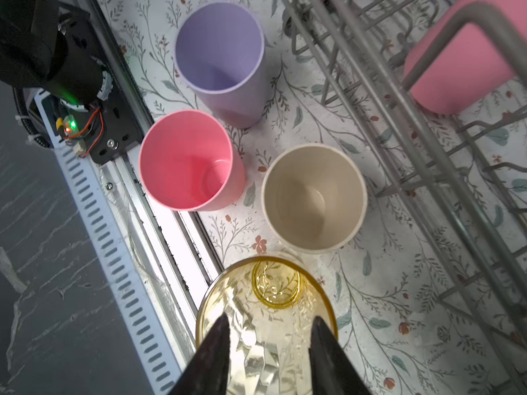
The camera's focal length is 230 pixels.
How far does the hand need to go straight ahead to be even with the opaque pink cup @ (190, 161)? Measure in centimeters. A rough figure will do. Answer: Approximately 19 cm.
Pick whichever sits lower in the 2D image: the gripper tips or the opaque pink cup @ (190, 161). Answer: In the 2D image, the gripper tips appear lower than the opaque pink cup @ (190, 161).
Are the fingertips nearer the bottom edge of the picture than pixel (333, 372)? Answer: No.
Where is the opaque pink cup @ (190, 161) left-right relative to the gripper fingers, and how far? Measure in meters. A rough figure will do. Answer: Roughly 0.09 m left.
